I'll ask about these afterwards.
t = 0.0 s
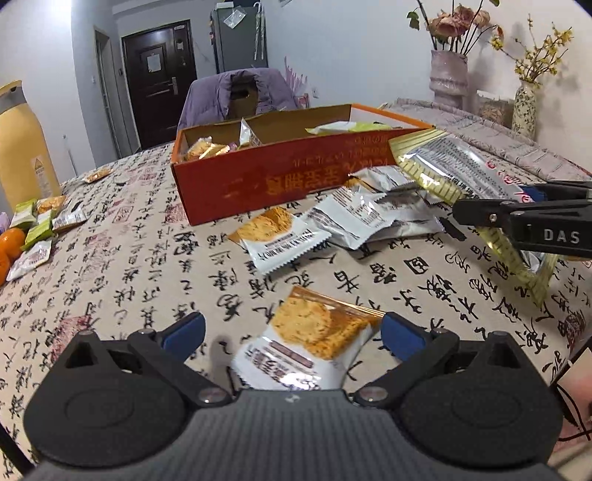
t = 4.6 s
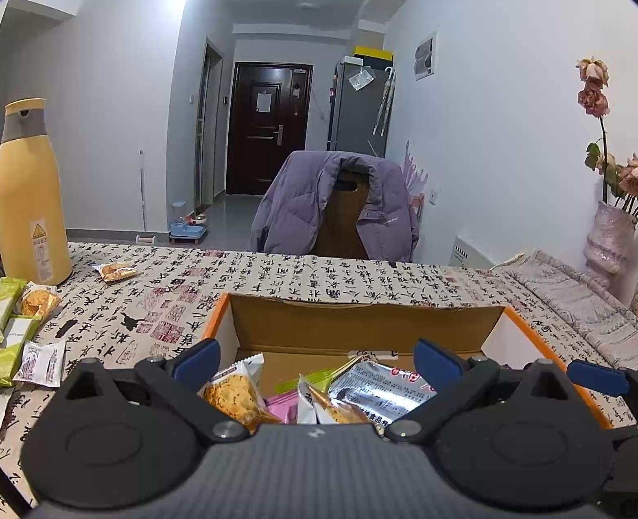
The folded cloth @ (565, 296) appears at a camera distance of 500 mm.
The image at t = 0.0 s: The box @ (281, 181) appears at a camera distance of 284 mm.
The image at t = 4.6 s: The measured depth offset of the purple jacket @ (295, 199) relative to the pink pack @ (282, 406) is 876 mm.
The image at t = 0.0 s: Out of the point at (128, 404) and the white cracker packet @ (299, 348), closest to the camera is the point at (128, 404).
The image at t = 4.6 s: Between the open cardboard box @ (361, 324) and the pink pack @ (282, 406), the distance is 139 mm.
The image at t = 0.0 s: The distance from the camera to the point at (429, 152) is 192 mm.
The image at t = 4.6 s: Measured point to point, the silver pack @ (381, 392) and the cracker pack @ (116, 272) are 431 mm apart.
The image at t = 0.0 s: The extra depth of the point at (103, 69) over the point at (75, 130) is 609 mm.
